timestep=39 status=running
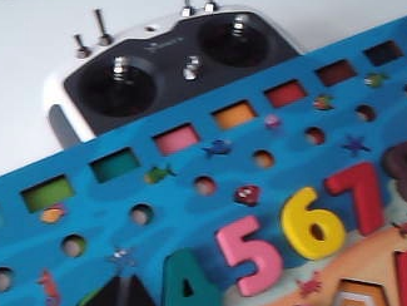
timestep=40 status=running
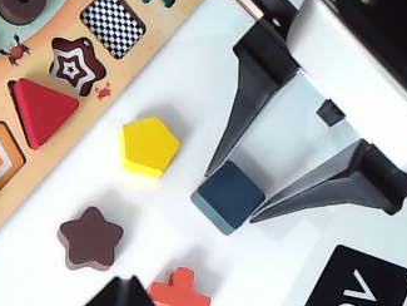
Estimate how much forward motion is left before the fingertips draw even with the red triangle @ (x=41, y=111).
17.2 centimeters or so.
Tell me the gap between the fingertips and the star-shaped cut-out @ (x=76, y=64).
It's 21.3 centimeters.
